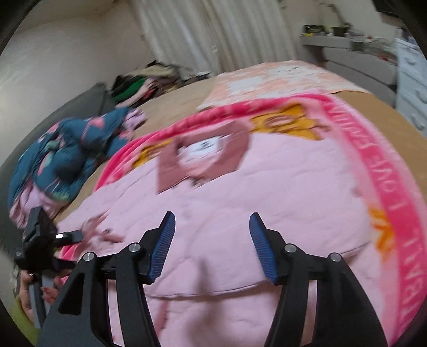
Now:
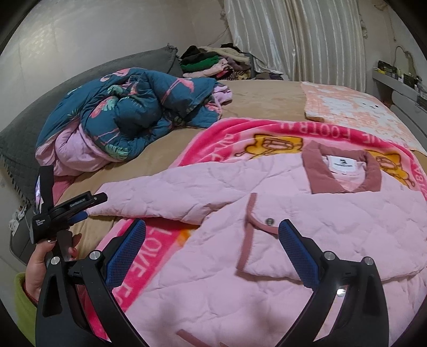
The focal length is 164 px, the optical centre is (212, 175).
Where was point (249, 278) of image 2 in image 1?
hidden
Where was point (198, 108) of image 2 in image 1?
[111, 140]
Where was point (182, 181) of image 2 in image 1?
[84, 207]
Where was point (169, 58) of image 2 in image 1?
[99, 95]
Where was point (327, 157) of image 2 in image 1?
[188, 146]
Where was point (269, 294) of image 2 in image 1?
hidden
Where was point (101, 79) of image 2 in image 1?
[39, 140]
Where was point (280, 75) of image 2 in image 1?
[206, 75]
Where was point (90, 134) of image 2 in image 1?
[41, 188]
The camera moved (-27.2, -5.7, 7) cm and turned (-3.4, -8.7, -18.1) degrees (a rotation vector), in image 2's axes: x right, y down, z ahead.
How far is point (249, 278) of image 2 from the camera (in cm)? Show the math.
Same point in image 1: hidden, so can't triangulate
Depth by eye: about 20.4 cm
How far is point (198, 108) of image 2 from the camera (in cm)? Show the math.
Same point in image 1: (111, 140)
Lens distortion: too large to triangulate
Depth by eye: about 74.2 cm
